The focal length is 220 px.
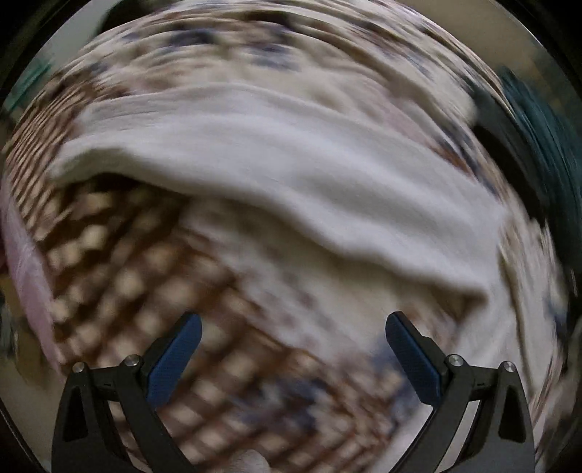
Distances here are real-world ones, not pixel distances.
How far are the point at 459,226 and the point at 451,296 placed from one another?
0.198 ft

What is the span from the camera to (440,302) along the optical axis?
0.501ft

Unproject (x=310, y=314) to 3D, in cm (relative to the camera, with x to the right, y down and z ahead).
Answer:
(1.1, 4.1, 13.6)

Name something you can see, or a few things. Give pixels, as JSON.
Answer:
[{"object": "white garment", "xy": [291, 175]}]

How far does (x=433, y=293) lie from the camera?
0.153 m

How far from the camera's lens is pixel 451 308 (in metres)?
0.153

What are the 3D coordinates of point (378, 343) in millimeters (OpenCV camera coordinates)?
(59, 65, 138)

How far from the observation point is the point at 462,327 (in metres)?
0.146

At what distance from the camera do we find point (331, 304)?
0.139 meters

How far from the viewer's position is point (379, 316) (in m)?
0.142

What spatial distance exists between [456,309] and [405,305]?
6.3 cm

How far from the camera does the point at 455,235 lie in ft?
0.502

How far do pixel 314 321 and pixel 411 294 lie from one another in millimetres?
78

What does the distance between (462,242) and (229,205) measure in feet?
0.629

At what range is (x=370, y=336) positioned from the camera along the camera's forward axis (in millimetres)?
138
